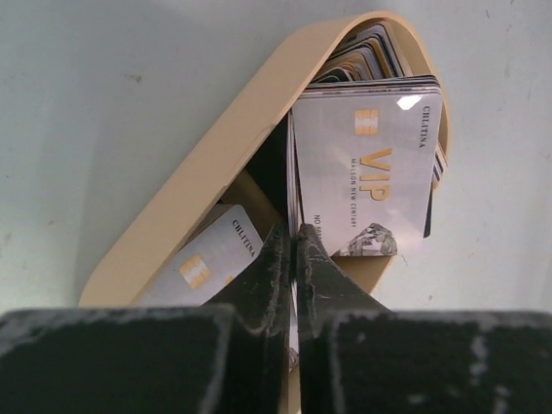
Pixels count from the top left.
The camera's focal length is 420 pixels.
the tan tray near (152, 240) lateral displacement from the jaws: left by 4.7 cm
